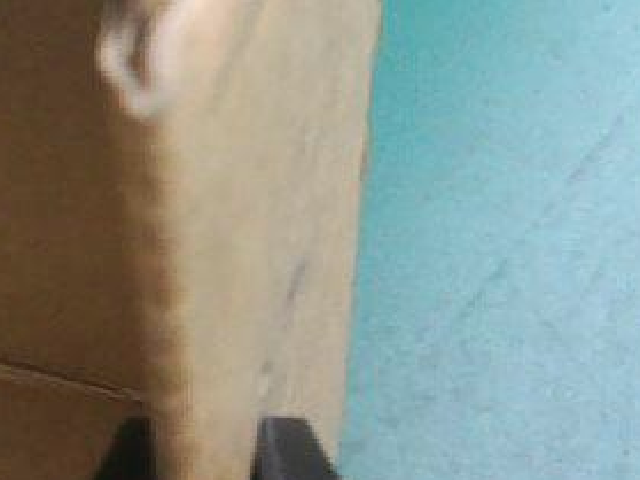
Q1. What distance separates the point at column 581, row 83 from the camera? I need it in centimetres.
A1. 31.1 centimetres

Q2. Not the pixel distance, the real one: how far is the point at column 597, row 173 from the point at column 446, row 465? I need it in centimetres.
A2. 8.8 centimetres

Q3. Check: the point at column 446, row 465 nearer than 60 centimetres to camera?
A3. Yes

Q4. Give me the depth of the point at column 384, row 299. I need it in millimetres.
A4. 277 millimetres

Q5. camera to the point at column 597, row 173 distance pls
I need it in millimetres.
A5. 297 millimetres

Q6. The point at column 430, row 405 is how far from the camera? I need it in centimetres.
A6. 26.5 centimetres

